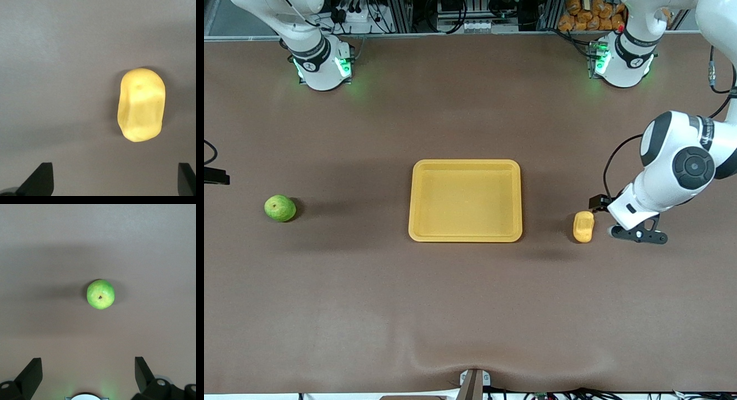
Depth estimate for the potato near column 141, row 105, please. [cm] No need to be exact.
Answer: 24
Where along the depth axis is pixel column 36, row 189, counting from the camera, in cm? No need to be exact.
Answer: 13
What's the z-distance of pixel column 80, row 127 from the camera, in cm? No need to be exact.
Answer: 31
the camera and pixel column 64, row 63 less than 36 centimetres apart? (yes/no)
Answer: yes
